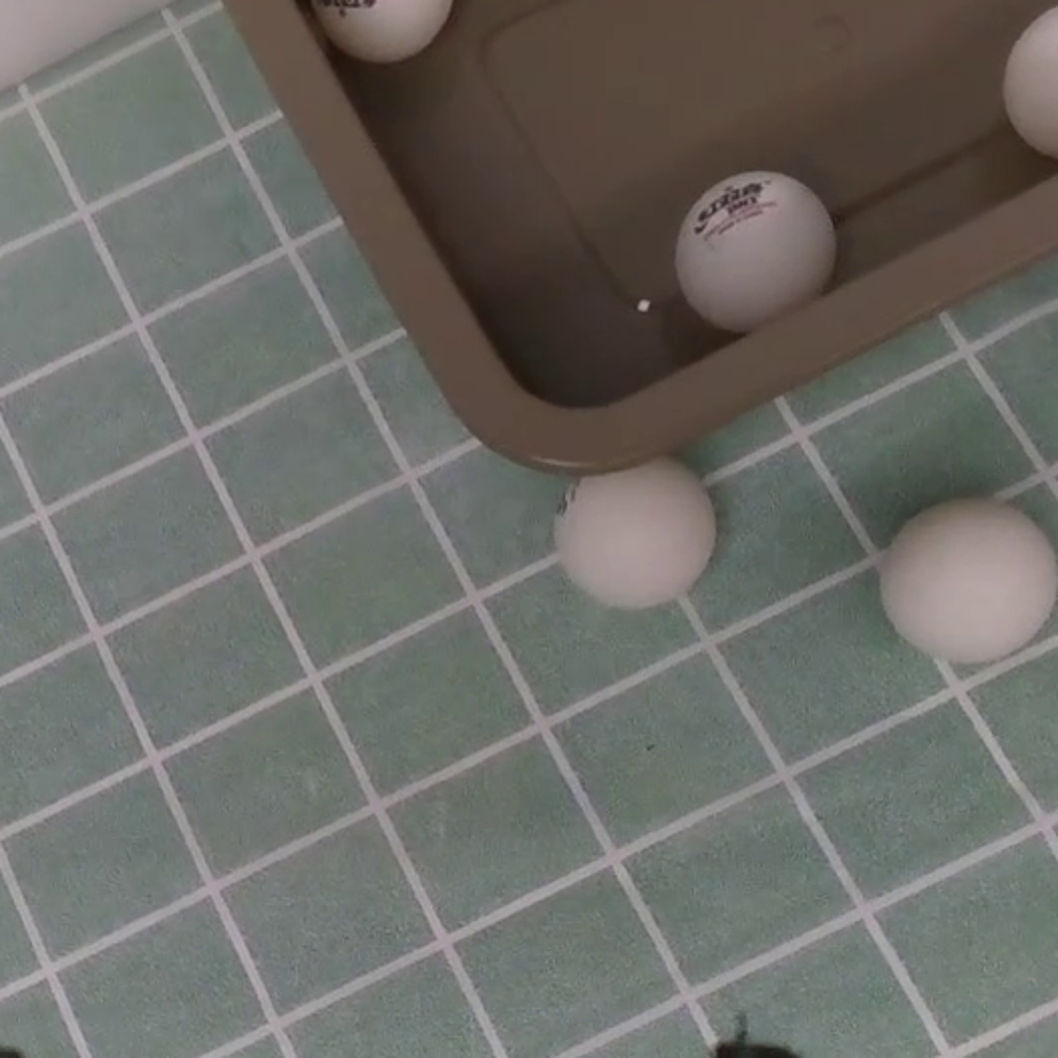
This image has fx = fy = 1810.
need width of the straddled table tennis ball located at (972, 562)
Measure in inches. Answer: Just about 1.6 in.
